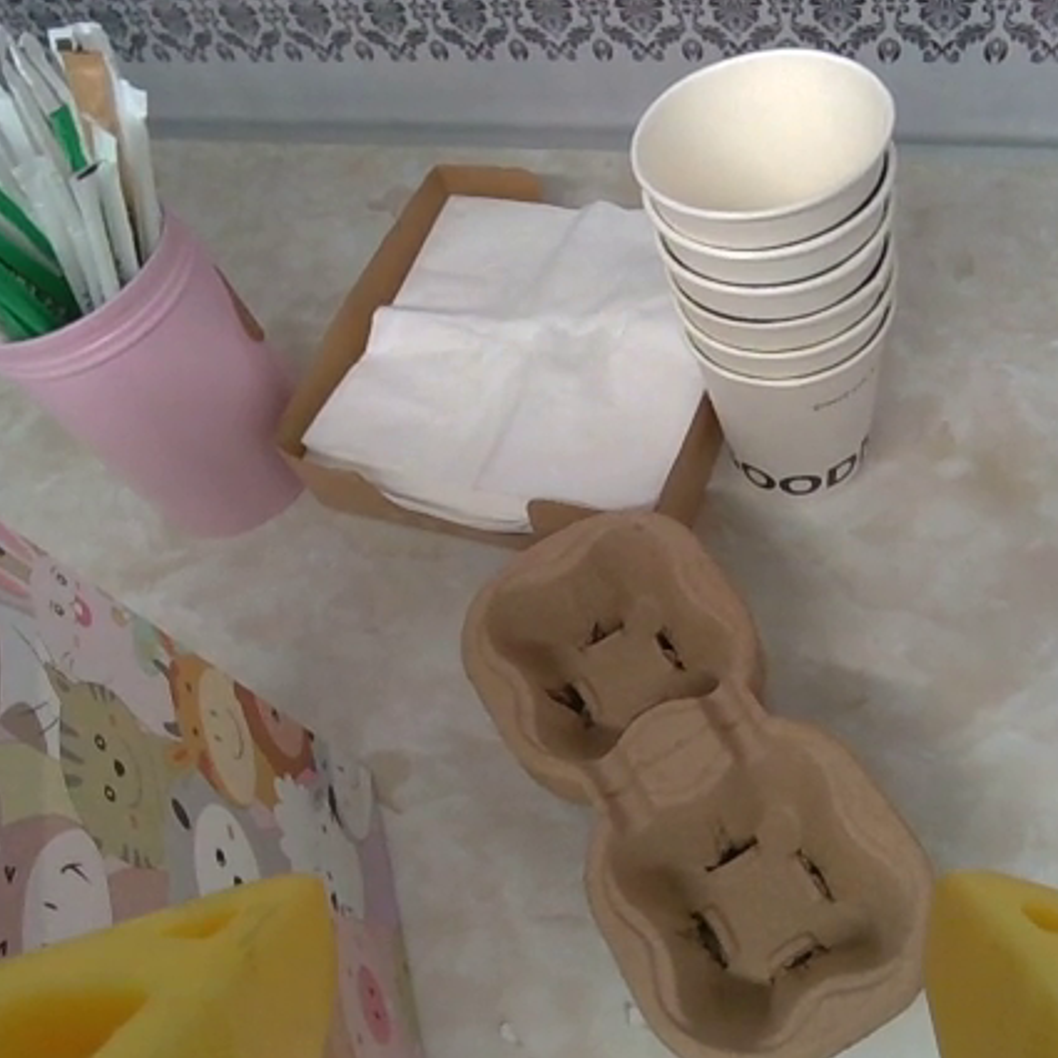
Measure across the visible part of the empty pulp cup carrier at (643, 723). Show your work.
True size ≈ 21.6 cm
Edges: (528, 550), (855, 1041)
Size in pixels = √((855 − 528)² + (1041 − 550)²) = 590 px
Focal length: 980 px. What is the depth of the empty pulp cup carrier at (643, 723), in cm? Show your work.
Distance from the camera = focal length × true size ÷ size in pixels = 980 × 21.6 ÷ 590 = 35.9 cm
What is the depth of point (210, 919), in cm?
8.1
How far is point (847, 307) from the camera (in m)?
0.349
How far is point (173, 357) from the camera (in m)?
0.446
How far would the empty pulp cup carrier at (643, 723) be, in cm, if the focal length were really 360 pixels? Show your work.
Distance from the camera = focal length × true size ÷ size in pixels = 360 × 21.6 ÷ 590 = 13.2 cm
